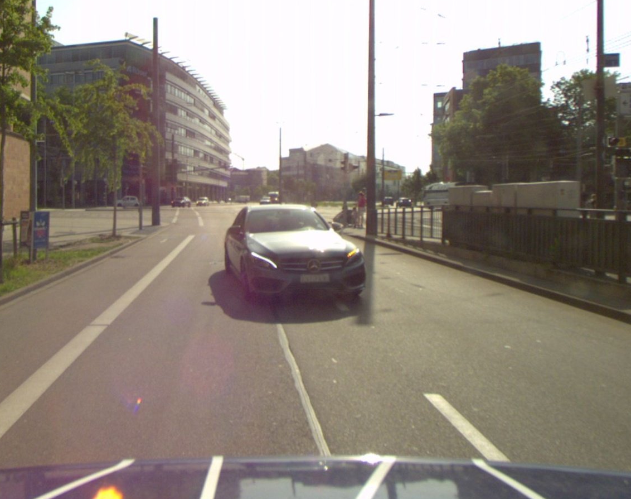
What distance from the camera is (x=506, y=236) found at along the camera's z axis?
10.4m

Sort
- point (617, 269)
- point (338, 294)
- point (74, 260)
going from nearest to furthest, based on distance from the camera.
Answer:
point (617, 269), point (338, 294), point (74, 260)

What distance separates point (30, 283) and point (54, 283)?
1.48 feet

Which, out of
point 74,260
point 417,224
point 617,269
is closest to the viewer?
point 617,269

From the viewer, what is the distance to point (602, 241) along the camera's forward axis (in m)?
7.95

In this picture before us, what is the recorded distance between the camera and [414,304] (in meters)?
8.33

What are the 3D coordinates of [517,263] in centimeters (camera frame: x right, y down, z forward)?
(343, 19, 1001)

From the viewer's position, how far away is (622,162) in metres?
26.5

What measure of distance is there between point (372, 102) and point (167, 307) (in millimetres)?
14192

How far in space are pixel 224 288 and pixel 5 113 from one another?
18.8ft

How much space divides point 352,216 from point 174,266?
14.6 metres

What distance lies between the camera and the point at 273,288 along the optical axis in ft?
26.9

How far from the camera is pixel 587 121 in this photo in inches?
3166

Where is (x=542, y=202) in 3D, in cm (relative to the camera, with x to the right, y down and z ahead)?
(362, -83, 932)

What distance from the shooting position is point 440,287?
9.96 m

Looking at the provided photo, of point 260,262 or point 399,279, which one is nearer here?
point 260,262

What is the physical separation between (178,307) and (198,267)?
14.9 feet

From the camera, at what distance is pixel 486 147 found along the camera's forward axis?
7927 cm

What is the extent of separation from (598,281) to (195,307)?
5754mm

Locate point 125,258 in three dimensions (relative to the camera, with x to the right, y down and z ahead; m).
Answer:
(-5.58, 0.27, 14.00)

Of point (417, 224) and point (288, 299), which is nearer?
point (288, 299)

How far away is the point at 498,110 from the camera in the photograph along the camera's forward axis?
240 ft

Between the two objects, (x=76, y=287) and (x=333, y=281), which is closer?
(x=333, y=281)
